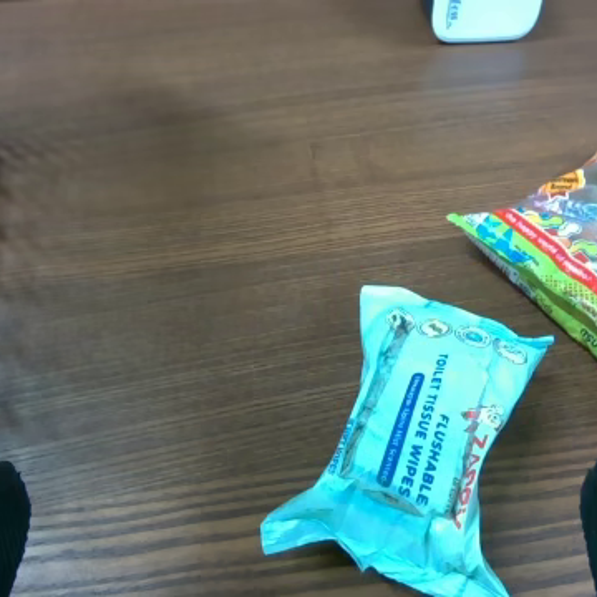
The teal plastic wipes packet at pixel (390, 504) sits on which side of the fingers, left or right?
Right.
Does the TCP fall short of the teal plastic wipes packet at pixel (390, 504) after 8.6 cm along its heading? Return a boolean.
False
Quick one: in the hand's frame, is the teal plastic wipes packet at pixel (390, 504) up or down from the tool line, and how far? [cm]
Down 6.2 cm.
